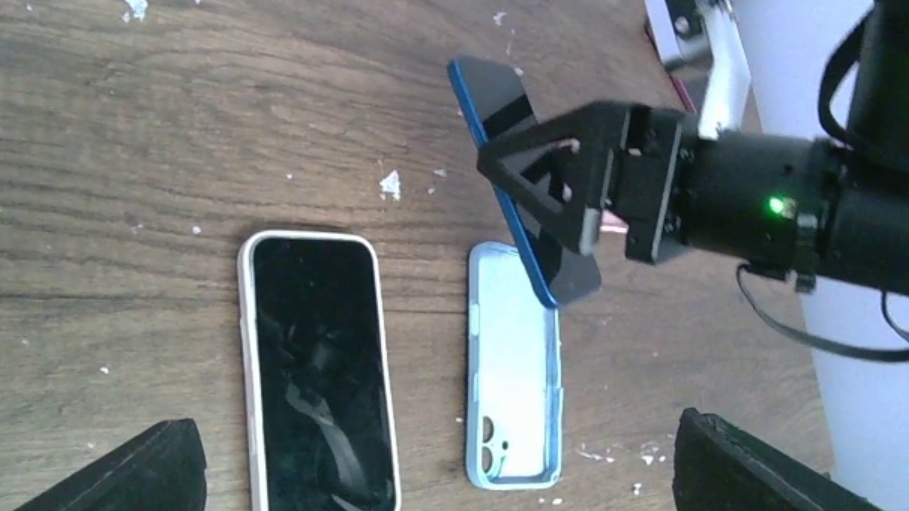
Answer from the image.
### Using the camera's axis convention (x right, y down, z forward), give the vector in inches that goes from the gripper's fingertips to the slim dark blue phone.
(1.1, -4.7, 9.1)

